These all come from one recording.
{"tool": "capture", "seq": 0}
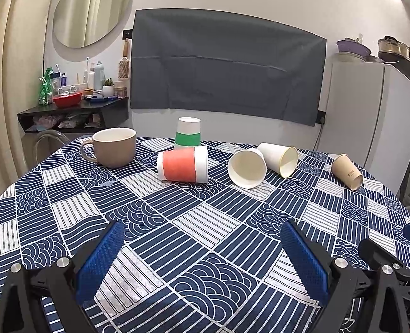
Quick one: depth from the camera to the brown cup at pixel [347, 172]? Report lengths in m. 0.403 m
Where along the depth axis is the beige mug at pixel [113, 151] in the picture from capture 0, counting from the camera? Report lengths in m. 0.359 m
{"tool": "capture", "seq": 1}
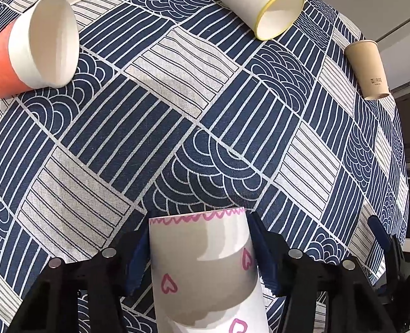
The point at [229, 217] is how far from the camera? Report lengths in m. 0.097 m
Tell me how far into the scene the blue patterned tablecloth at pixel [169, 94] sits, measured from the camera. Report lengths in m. 0.138 m
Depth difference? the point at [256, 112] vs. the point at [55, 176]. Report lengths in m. 0.047 m
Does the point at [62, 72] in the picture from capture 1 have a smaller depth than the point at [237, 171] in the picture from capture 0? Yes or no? Yes
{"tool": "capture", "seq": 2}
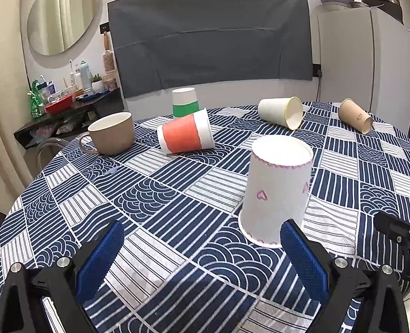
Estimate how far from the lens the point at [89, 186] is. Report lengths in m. 0.284 m
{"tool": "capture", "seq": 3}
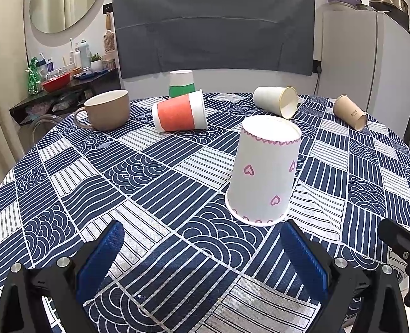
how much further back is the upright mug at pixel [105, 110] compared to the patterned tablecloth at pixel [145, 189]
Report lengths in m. 0.100 m
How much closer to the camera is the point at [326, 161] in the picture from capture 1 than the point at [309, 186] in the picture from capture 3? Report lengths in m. 0.054 m
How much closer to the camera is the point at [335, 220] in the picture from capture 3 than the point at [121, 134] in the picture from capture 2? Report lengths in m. 0.175 m
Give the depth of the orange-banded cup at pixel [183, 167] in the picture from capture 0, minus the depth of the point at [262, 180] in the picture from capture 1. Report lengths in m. 0.186 m
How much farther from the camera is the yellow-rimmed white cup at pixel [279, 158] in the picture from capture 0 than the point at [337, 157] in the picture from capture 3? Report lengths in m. 0.124 m
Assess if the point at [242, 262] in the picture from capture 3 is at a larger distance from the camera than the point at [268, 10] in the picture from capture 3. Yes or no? No
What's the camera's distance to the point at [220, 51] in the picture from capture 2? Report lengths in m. 0.910 m
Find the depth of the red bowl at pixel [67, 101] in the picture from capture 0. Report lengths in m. 0.755 m
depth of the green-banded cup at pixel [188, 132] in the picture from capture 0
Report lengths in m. 0.449 m
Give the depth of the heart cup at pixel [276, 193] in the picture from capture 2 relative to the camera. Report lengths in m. 0.145 m
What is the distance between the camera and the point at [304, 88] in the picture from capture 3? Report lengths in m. 1.067 m
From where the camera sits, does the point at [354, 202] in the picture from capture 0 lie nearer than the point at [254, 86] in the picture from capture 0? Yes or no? Yes
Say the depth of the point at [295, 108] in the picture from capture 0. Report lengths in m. 1.067 m
